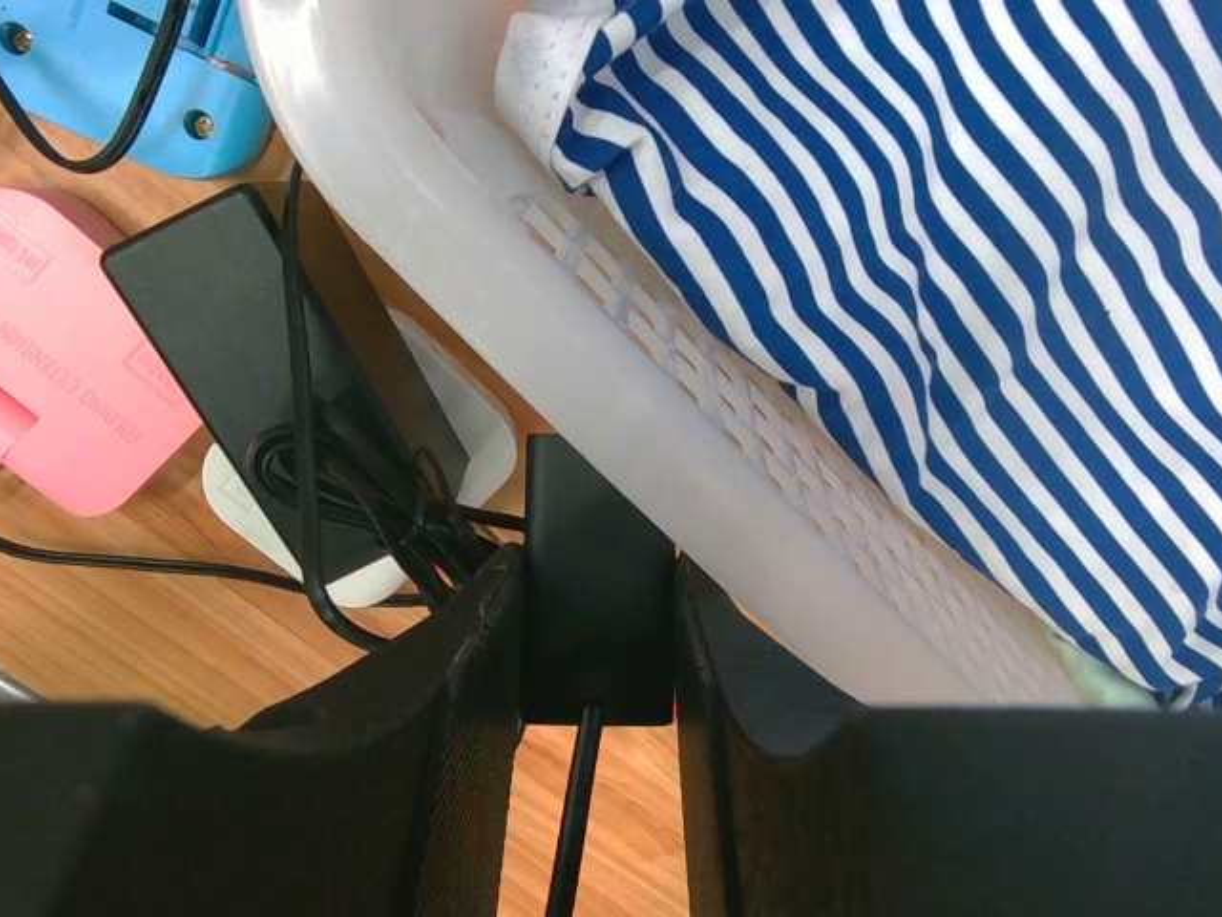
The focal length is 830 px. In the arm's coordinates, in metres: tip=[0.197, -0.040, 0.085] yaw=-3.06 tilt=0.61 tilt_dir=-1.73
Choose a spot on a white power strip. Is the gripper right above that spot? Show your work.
White power strip: pixel (476, 415)
Where the gripper would land: (601, 561)
Offset right in the picture ≈ -0.023 m
Offset up in the picture ≈ 0.014 m
Picture right, in the arm's axes = (cos(yaw), sin(yaw)) = (cos(-3.06), sin(-3.06)) = (-0.997, -0.082)
Picture up, in the arm's axes = (-sin(yaw), cos(yaw)) = (0.082, -0.997)
Move = offset right × picture right + offset up × picture up = -0.023 × (-0.997, -0.082) + 0.014 × (0.082, -0.997) = (0.024, -0.012) m
Target = tip + move = (0.197, -0.040) + (0.024, -0.012) = (0.221, -0.052) m
Distance to move = √(0.024² + (-0.012)²) = 0.027 m
Lined up (within 0.02 m)? 0.027 ≥ 0.02, so no
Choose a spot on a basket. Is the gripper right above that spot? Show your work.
Basket: pixel (514, 256)
Where the gripper would land: (601, 561)
Offset right in the picture ≈ -0.015 m
Offset up in the picture ≈ 0.055 m
Picture right, in the arm's axes = (cos(yaw), sin(yaw)) = (cos(-3.06), sin(-3.06)) = (-0.997, -0.082)
Picture up, in the arm's axes = (-sin(yaw), cos(yaw)) = (0.082, -0.997)
Move = offset right × picture right + offset up × picture up = -0.015 × (-0.997, -0.082) + 0.055 × (0.082, -0.997) = (0.019, -0.054) m
Target = tip + move = (0.197, -0.040) + (0.019, -0.054) = (0.216, -0.094) m
Distance to move = √(0.019² + (-0.054)²) = 0.057 m
Lined up (within 0.02 m)? 0.057 ≥ 0.02, so no
